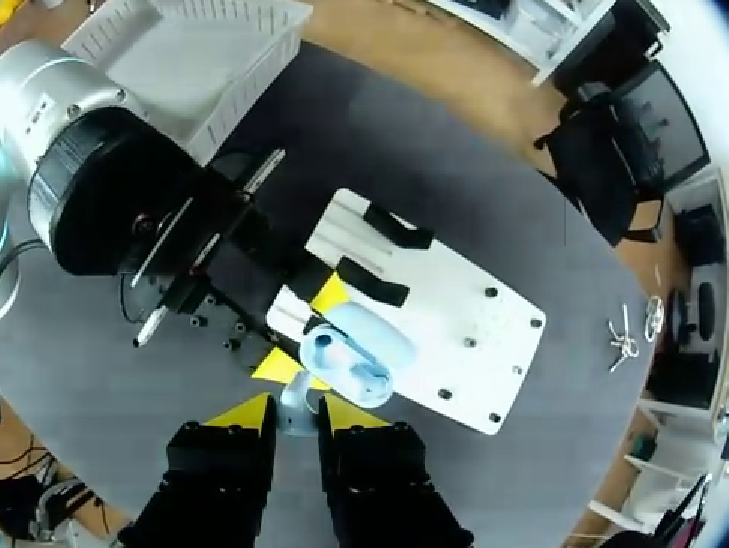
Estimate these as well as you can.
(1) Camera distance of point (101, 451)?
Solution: 0.233 metres
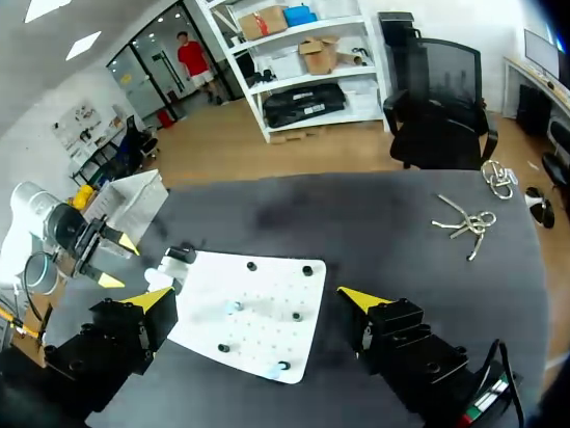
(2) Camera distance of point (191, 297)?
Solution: 0.296 metres
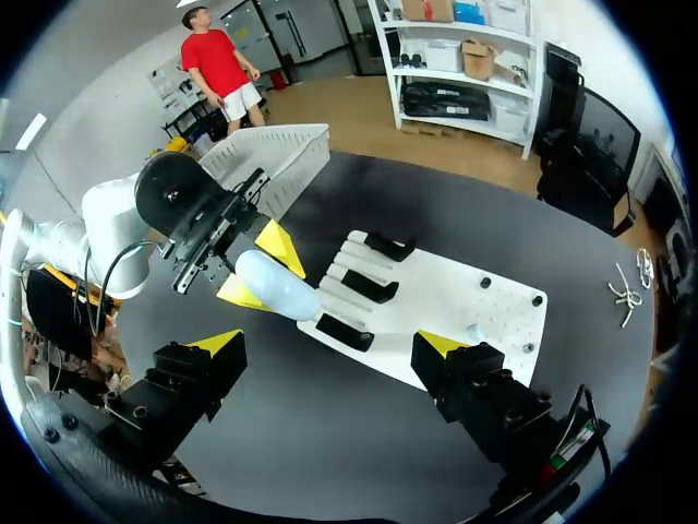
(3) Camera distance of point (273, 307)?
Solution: 0.128 metres
